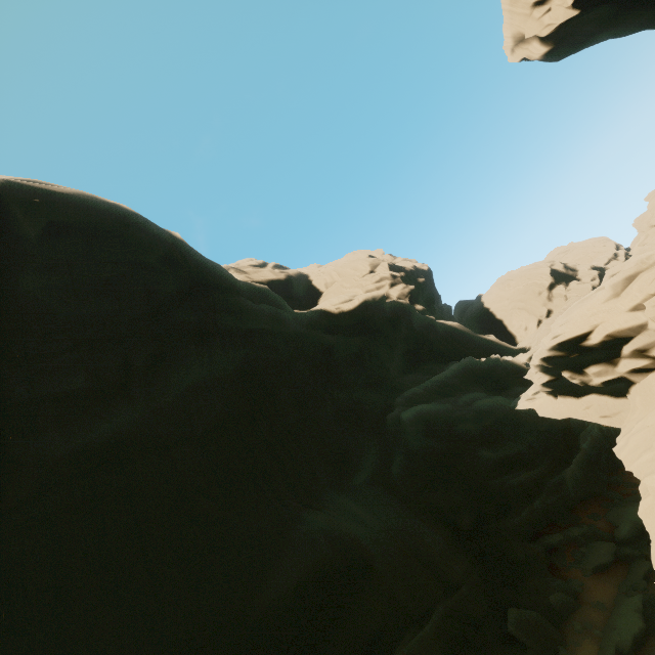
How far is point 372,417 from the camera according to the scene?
76.2 ft

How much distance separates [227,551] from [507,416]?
14938 millimetres

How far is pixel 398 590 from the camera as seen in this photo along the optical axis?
12281 mm

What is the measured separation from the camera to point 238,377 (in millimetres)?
20656

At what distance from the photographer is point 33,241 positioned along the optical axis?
59.0ft

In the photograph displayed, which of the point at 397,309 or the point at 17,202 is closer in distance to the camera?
the point at 17,202

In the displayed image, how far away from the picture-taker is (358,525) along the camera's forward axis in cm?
1431

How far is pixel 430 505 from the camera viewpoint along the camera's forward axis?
19391 millimetres

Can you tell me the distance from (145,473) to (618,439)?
679 inches

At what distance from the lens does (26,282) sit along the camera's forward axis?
1666cm

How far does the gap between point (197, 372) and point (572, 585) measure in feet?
70.7

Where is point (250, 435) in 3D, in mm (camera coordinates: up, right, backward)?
(-5929, -4243, -17984)

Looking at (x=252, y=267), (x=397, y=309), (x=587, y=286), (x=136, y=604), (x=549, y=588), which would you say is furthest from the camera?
(x=252, y=267)

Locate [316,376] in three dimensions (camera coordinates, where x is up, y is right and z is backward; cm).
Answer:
(-369, -82, -2486)

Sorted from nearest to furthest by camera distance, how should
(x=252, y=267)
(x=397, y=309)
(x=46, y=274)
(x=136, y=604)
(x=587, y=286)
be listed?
(x=136, y=604) < (x=46, y=274) < (x=397, y=309) < (x=587, y=286) < (x=252, y=267)

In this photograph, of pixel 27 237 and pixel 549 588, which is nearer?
pixel 549 588

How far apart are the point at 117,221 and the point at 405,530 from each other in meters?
24.9

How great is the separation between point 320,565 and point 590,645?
35.8 feet

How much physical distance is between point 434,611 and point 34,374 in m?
18.9

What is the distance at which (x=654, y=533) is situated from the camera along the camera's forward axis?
18.4ft

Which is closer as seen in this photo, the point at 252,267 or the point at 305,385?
the point at 305,385

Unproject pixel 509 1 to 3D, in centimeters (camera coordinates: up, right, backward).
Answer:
(2137, 1191, -2147)

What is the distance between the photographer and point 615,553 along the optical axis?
16438 millimetres
